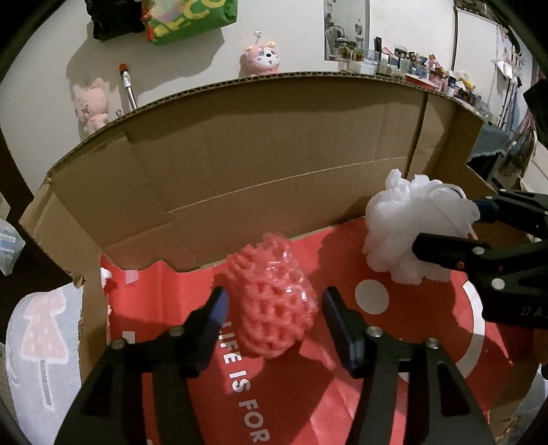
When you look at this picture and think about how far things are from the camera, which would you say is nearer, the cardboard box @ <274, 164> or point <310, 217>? the cardboard box @ <274, 164>
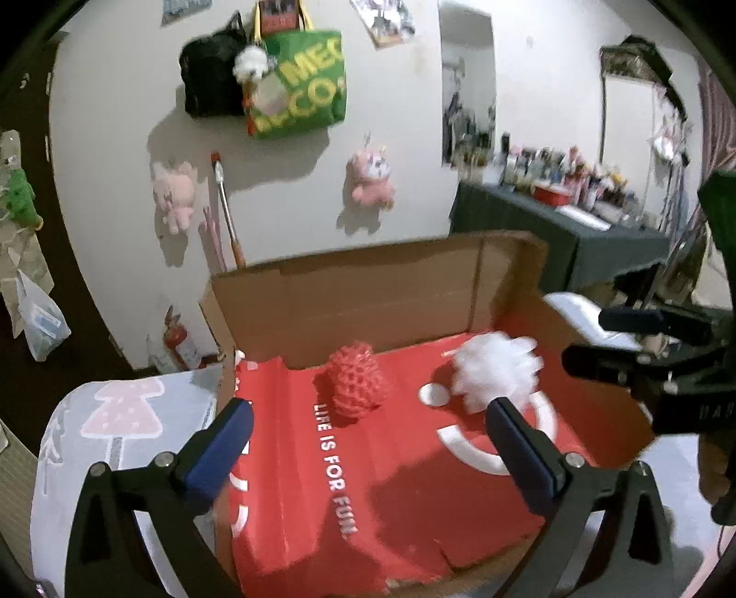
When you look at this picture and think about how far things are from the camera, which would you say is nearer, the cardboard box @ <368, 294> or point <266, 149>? the cardboard box @ <368, 294>
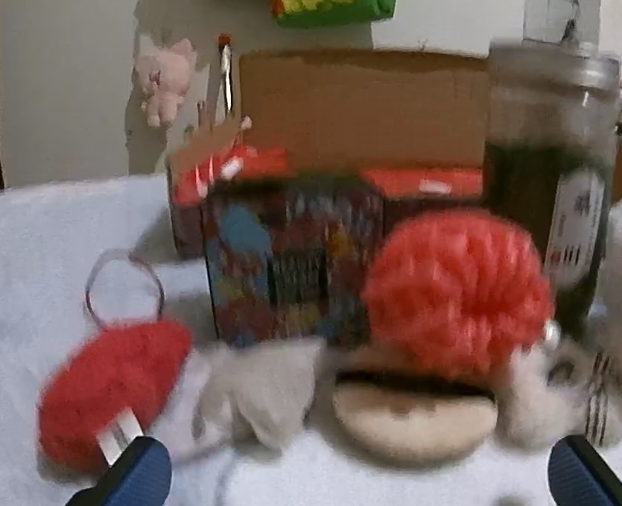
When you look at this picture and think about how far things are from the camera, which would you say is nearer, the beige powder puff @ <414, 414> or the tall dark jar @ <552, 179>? the beige powder puff
